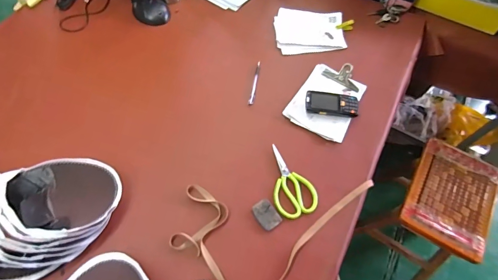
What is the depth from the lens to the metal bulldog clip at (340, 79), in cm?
94.2
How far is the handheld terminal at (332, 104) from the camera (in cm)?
90.0
